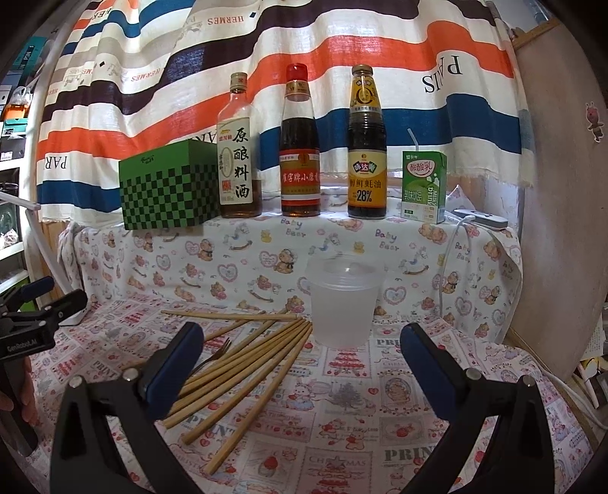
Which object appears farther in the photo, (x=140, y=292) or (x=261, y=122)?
(x=140, y=292)

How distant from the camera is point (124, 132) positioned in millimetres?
336

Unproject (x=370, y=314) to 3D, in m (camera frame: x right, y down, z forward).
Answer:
(0.081, 0.069, 0.263)

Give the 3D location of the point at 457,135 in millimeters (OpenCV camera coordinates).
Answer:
(207, -162, 228)

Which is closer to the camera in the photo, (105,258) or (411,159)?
(411,159)

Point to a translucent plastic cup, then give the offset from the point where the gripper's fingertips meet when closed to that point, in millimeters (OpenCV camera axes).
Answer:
(344, 304), offset (44, 15, 114)

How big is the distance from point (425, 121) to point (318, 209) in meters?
0.240

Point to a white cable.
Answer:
(444, 258)

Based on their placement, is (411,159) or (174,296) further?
(174,296)

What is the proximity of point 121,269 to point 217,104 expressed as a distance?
39.7cm

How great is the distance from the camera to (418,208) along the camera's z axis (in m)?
0.313

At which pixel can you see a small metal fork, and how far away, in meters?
(215, 355), 0.252 meters

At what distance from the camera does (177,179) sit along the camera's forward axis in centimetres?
29.6

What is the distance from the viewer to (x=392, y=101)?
0.968ft

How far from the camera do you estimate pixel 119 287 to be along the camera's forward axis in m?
0.396

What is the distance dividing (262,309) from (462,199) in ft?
1.385

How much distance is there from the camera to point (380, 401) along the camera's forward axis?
18.5 cm

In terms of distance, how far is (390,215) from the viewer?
350 mm

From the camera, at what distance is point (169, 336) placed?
0.282m

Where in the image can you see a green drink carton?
(424,186)

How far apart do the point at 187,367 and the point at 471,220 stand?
1.293ft
